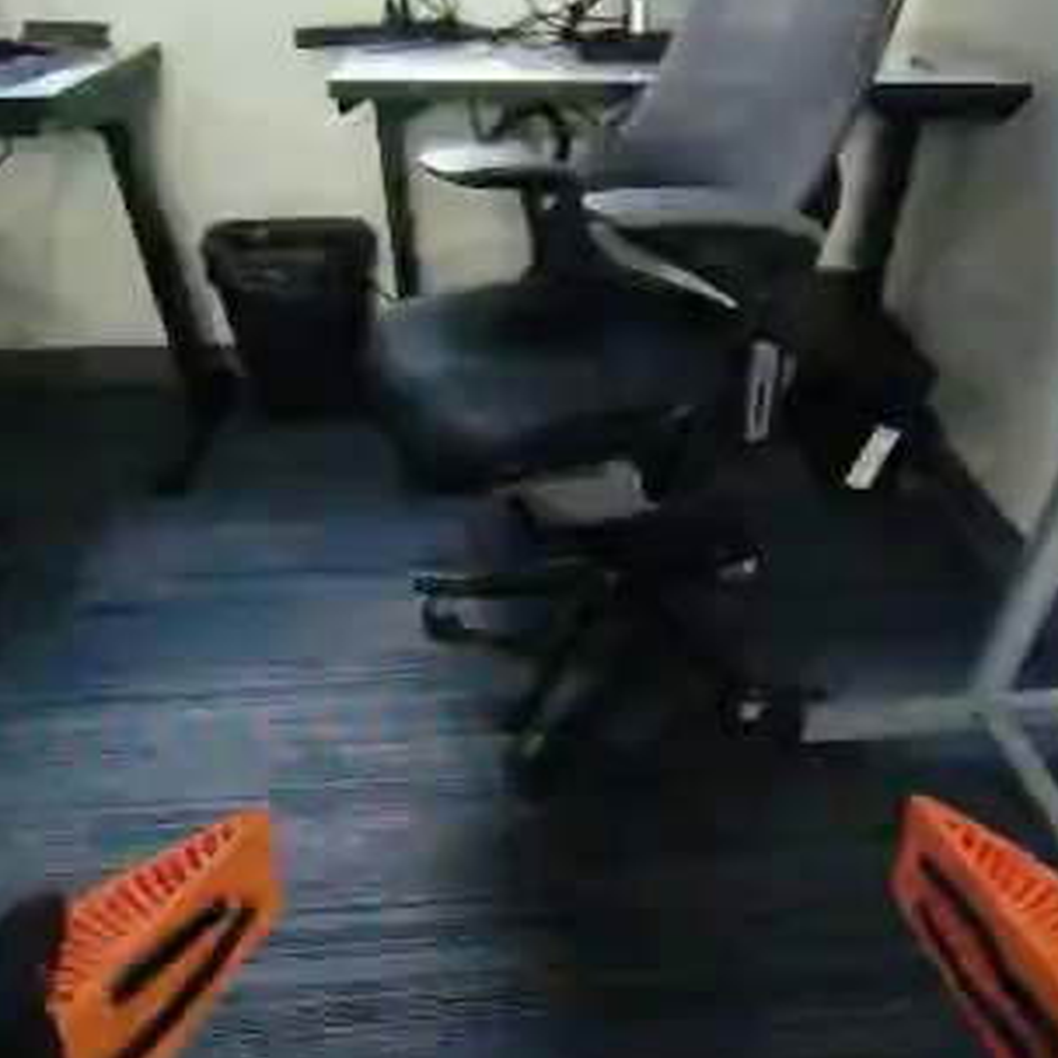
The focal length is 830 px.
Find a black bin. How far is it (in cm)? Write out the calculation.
Location: (298, 302)
Edges: (288, 218), (288, 420)
Span in the image = 420 - 218 = 202 px
Physical span ~ 45.4 cm
Distance from the camera = focal length * physical span / span in the image = 830 * 45.4 / 202 = 186.5 cm
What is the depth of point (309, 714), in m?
1.312
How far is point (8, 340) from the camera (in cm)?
213.4
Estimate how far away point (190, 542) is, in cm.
165.2
